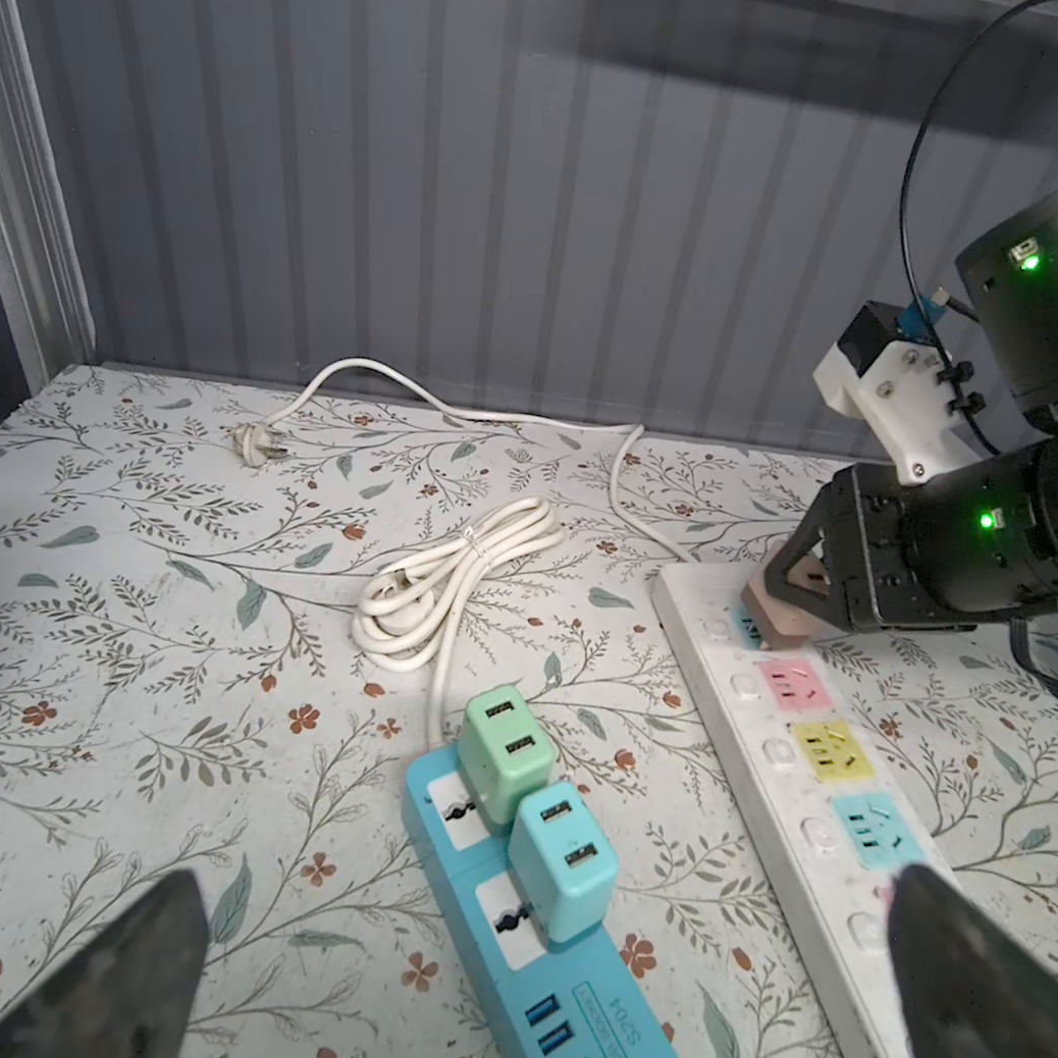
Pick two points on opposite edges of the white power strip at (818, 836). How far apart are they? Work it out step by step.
Physical span ≈ 8.2 cm
Edge pixels: (761, 860), (906, 800)
Span in pixels = √((906 - 761)² + (860 - 800)²) = 157 px
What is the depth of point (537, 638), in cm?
43.6
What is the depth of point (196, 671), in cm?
38.0
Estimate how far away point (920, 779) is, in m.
0.40
